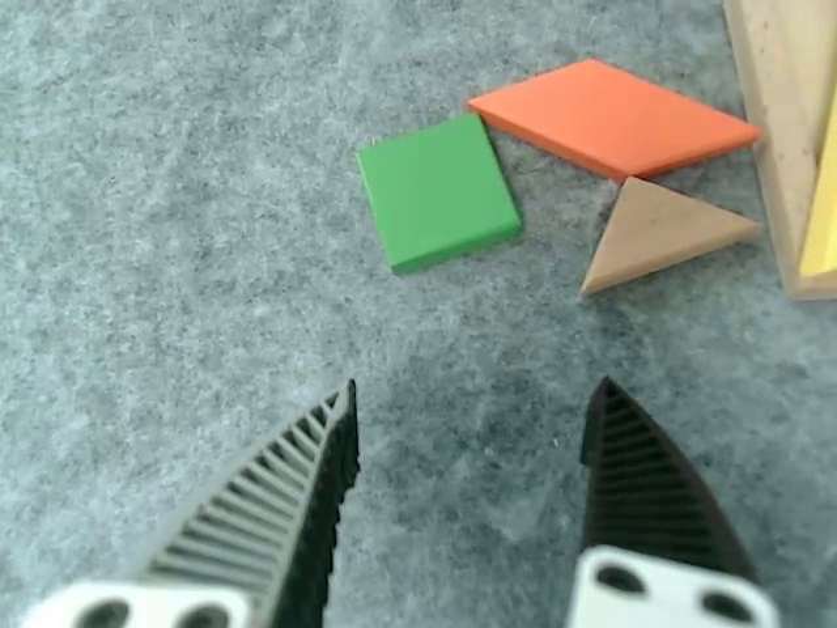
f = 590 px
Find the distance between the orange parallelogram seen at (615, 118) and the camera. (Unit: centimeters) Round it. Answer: The camera is 15 centimeters from the orange parallelogram seen at (615, 118).
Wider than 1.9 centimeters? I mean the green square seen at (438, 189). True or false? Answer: True
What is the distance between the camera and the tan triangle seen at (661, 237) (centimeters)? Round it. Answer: 14 centimeters, roughly.
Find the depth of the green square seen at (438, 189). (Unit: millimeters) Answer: The depth is 143 millimeters.
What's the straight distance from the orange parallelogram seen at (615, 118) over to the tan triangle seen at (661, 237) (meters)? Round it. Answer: Around 0.03 meters.
